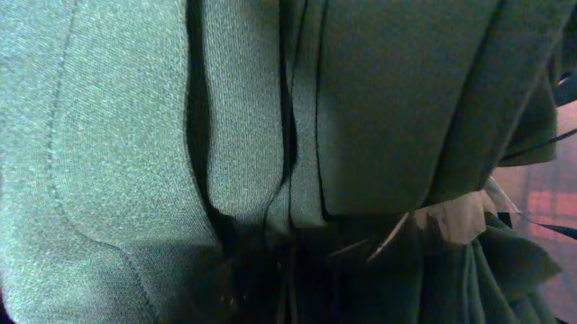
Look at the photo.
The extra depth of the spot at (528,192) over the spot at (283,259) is 8cm.
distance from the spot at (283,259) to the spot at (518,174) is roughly 16cm
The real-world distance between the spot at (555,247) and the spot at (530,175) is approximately 4cm.
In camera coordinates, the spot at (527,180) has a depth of 16cm.
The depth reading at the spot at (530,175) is 16cm.
